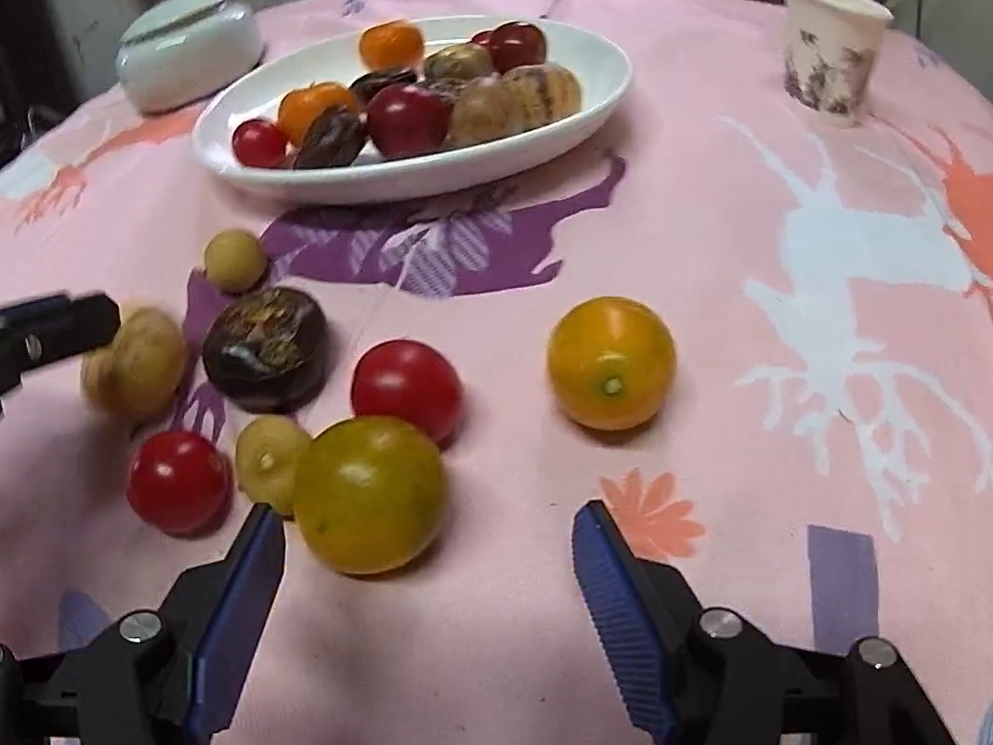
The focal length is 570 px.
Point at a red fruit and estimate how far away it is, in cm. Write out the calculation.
Position in the image: (400, 379)
Opposite edges: (355, 367), (461, 404)
Apparent size = sqrt((461 - 355)^2 + (404 - 367)^2) = 112 px
Real size ≈ 3.2 cm
Depth = focal length * real size / apparent size = 570 * 3.2 / 112 = 16.3 cm
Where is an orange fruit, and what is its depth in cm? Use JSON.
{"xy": [612, 354], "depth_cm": 14.3}
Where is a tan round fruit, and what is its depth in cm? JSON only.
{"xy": [271, 447], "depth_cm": 14.8}
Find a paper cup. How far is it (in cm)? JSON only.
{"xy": [834, 27], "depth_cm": 21.7}
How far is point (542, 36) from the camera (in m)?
0.31
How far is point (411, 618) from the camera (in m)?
0.14
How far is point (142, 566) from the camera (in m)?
0.15
